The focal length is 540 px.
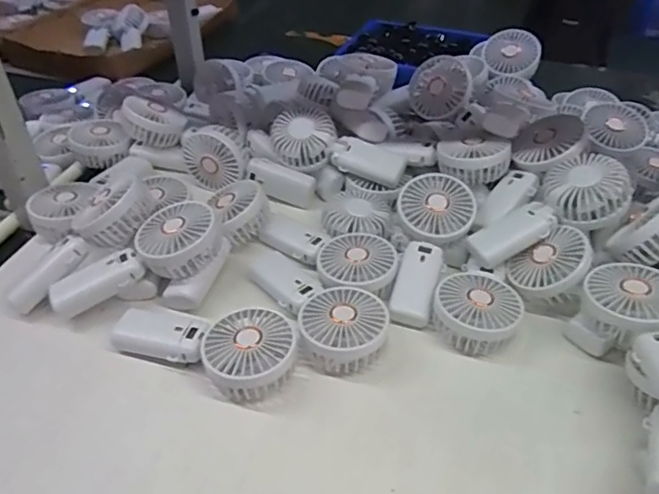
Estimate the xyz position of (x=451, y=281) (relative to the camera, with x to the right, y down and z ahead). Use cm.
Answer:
(12.7, 3.6, 56.7)

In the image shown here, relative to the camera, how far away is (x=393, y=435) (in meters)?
0.481

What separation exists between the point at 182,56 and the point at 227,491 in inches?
32.65

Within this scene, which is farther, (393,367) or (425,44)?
(425,44)

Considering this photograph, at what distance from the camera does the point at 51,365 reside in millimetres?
524

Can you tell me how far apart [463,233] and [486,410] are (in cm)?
20.4

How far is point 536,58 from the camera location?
87.0 centimetres

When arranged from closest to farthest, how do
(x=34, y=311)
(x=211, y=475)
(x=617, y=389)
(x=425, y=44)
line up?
(x=211, y=475) < (x=617, y=389) < (x=34, y=311) < (x=425, y=44)

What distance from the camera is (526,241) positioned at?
59.2cm

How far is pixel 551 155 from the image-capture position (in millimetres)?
648

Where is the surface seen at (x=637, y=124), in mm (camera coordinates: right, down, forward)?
(428, -170, 754)

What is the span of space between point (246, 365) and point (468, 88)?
497 millimetres

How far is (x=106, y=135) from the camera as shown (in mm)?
811

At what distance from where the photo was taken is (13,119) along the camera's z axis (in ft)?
2.079

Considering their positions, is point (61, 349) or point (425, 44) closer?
point (61, 349)

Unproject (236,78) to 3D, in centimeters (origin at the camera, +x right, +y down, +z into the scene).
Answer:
(-16.1, -29.1, 94.1)

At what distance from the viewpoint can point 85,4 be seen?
1509mm

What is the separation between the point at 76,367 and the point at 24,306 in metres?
0.102

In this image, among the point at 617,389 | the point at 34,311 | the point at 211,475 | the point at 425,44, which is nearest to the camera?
the point at 211,475

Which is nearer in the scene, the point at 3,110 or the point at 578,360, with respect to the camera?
the point at 578,360

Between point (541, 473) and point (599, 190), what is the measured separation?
0.983 feet

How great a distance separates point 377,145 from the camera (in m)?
0.712

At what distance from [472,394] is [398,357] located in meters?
0.077
